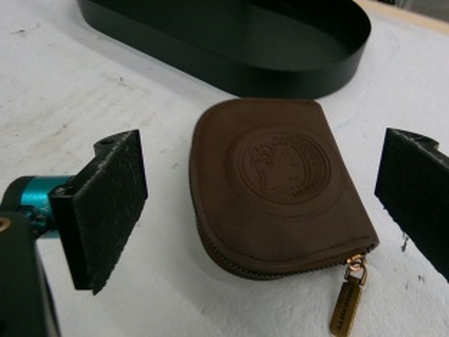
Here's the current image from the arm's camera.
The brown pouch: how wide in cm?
7.9 cm

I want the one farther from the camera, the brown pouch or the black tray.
the black tray

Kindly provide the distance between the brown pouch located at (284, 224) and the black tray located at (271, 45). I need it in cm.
19.6 cm

